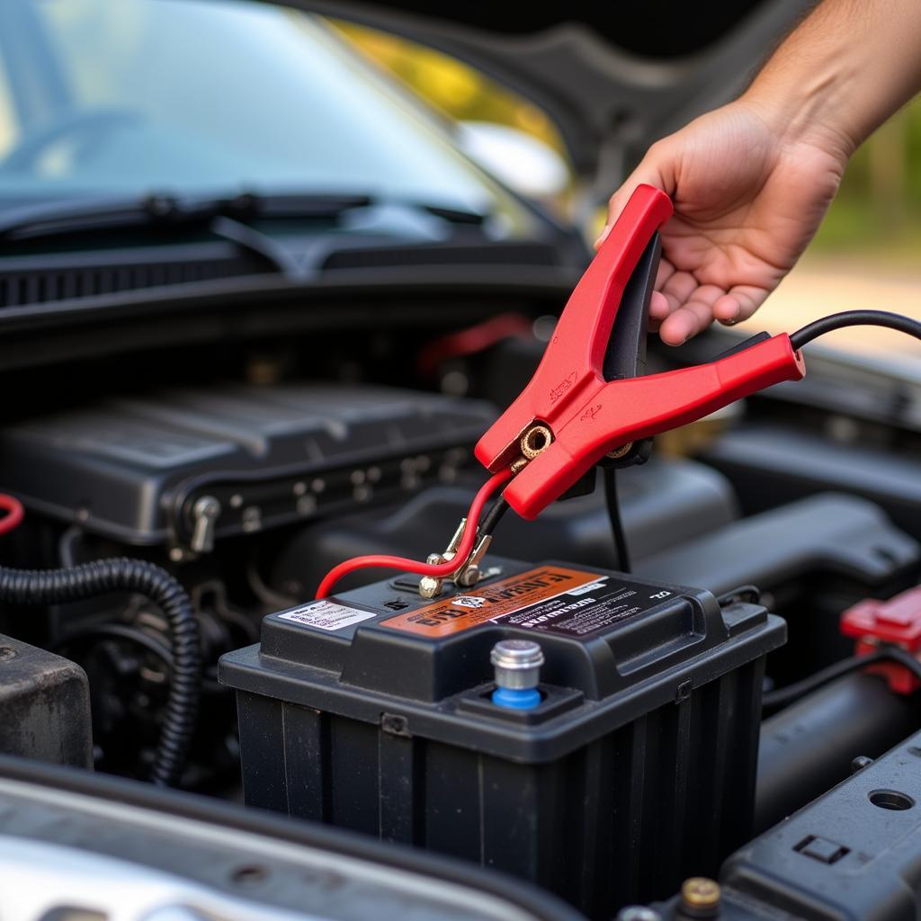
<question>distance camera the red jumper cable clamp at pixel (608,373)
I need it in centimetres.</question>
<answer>about 91.6 cm</answer>
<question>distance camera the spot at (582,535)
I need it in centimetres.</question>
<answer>about 112.3 cm</answer>
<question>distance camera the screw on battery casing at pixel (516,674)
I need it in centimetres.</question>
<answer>about 79.5 cm</answer>
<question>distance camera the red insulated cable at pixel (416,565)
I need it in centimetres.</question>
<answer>about 89.4 cm</answer>
